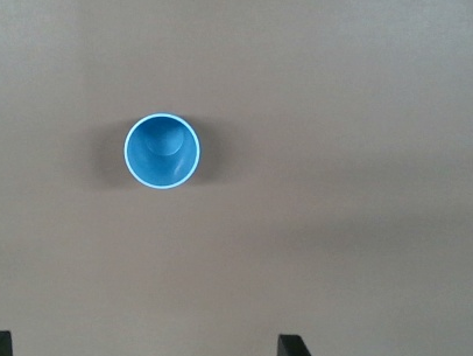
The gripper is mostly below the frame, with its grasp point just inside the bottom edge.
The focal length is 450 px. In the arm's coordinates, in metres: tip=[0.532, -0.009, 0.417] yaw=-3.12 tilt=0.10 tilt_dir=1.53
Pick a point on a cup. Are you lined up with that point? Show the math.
Cup: pixel (163, 149)
Where the gripper would land: (168, 158)
Error right in the image ≈ -0.006 m
Error up in the image ≈ 0.009 m
Image right, in the arm's axes = (cos(yaw), sin(yaw)) = (cos(-3.12), sin(-3.12)) = (-1.000, -0.022)
Image up, in the arm's axes = (-sin(yaw), cos(yaw)) = (0.022, -1.000)
Move = error right × image right + error up × image up = -0.006 × (-1.000, -0.022) + 0.009 × (0.022, -1.000) = (0.006, -0.009) m
New position = tip + move = (0.532, -0.009) + (0.006, -0.009) = (0.538, -0.018) m
Length of the move = √(0.006² + (-0.009)²) = 0.011 m
Lined up (within 0.02 m)? 0.011 < 0.02, so yes
